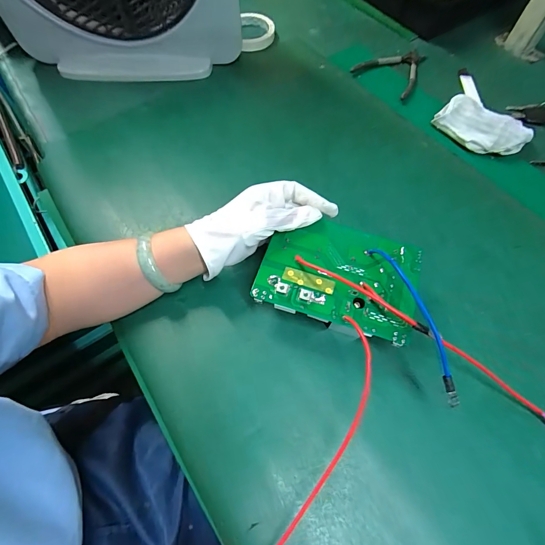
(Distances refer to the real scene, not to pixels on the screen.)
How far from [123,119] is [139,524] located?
53.8cm

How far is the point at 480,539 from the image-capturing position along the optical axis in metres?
0.279

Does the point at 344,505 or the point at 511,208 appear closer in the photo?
the point at 344,505

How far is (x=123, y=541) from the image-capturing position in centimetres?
33.0

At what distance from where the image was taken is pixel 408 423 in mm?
323

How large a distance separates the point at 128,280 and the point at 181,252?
0.223 ft

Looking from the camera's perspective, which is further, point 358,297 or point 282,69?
point 282,69

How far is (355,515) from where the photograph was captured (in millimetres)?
289

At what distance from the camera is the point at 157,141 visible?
50.9 centimetres

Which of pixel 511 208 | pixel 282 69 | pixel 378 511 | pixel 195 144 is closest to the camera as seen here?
pixel 378 511

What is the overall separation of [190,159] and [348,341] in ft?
1.174

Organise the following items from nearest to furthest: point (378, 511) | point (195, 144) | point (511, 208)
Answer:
1. point (378, 511)
2. point (511, 208)
3. point (195, 144)

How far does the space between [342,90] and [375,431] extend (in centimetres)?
51.4

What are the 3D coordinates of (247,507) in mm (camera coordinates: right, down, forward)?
(-23, 210, 292)

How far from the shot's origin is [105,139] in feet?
1.626

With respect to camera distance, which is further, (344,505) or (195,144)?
(195,144)

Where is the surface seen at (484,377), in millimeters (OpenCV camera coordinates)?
(222, 110, 341)

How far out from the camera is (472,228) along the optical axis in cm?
42.7

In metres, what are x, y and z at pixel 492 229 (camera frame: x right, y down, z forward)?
(0.287, -0.056, 0.425)

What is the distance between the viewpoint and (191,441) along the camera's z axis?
31.7cm

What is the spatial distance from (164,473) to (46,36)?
66.8 centimetres

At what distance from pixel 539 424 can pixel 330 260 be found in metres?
0.261

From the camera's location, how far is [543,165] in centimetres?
47.3
